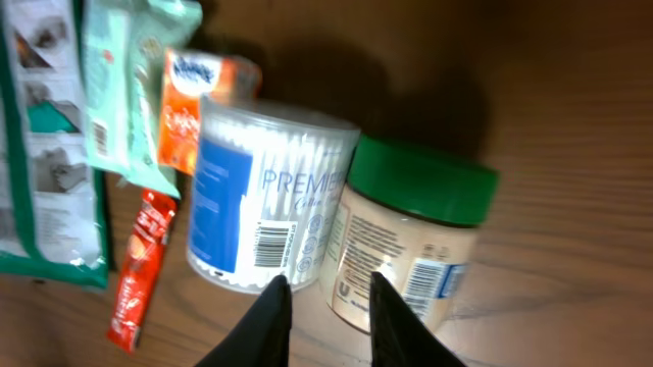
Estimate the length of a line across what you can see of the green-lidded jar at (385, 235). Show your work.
Physical span ~ 6.1 cm
Edge pixels: (334, 219), (467, 261)
Apparent span = sqrt((467 - 334)**2 + (261 - 219)**2) = 139 px
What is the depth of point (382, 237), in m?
0.137
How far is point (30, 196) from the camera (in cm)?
27.1
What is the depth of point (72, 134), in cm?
25.2
